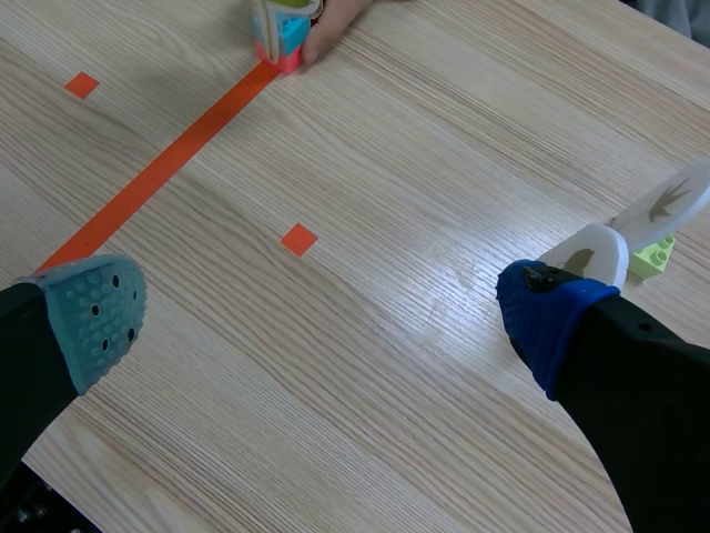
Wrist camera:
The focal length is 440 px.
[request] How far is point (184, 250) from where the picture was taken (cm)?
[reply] 30.5
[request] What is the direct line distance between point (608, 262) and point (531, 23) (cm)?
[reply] 28.5
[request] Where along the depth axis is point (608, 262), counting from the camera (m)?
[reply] 0.243
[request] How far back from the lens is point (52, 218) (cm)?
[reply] 30.4
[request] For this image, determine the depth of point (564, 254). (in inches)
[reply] 11.4
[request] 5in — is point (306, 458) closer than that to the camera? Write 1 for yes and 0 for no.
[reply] 0
